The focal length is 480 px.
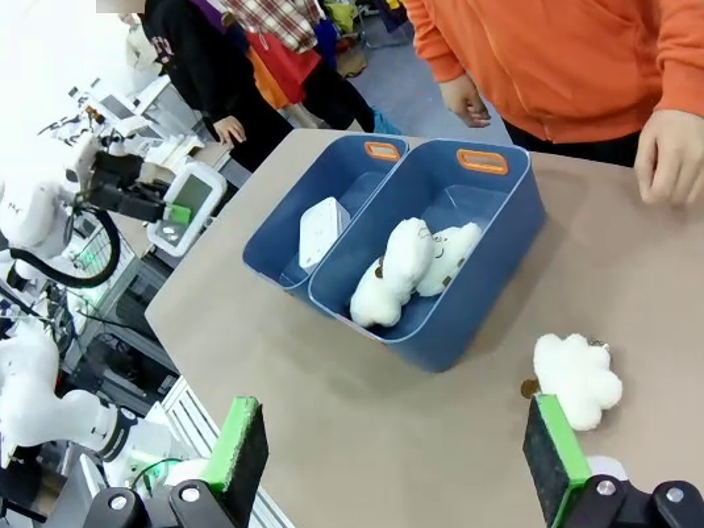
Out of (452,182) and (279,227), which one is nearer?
(452,182)

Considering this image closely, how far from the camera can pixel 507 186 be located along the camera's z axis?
1.960 ft

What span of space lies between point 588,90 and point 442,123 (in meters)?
2.102

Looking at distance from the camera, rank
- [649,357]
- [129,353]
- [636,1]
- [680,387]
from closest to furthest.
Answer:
1. [680,387]
2. [649,357]
3. [636,1]
4. [129,353]

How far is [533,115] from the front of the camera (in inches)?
26.64

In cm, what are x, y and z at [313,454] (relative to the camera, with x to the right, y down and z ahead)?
(-4.9, 23.6, 56.0)

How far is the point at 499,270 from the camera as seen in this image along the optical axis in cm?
51.6

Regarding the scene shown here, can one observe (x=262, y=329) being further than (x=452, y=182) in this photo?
Yes

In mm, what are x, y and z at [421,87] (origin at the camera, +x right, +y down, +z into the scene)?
(446, -1158, 2965)

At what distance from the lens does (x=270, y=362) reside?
0.709m

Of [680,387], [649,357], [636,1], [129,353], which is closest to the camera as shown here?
[680,387]

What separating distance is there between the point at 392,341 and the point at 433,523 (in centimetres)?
19.1

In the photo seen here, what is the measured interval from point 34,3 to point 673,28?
12.829 ft

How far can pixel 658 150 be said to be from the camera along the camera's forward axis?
0.398 m

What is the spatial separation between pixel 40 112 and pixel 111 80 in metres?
0.606

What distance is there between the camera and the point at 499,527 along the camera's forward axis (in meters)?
0.383

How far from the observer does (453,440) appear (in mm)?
467

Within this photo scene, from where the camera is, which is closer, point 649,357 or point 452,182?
point 649,357

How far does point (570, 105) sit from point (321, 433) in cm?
55.9

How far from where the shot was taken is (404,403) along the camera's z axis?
0.531 m

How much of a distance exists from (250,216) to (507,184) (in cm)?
61.0

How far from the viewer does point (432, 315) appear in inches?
18.17

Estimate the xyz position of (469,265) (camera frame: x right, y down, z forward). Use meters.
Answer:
(0.119, 0.001, 0.477)
